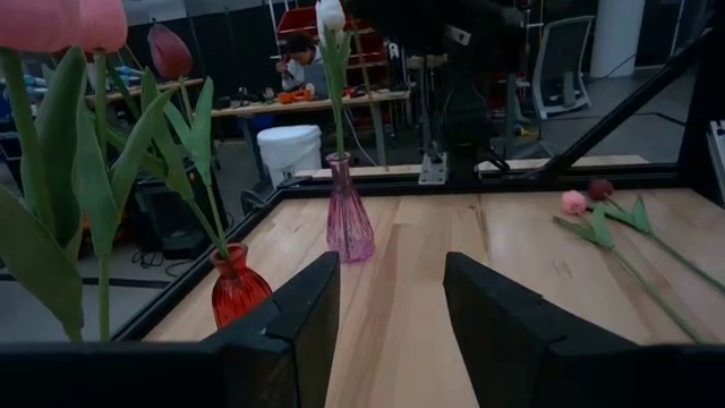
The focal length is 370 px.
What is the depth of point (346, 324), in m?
0.399
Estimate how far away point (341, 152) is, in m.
0.487
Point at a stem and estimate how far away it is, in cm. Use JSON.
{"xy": [688, 329], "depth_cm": 33.5}
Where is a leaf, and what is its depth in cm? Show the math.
Location: (53, 122)
Opposite edges: (55, 236), (62, 59)
Size in pixels = √((62 - 55)² + (236 - 59)²) = 177 px
True size ≈ 6.6 cm
Depth = focal length × true size / size in pixels = 370 × 6.6 / 177 = 13.8 cm
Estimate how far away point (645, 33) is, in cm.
406.7
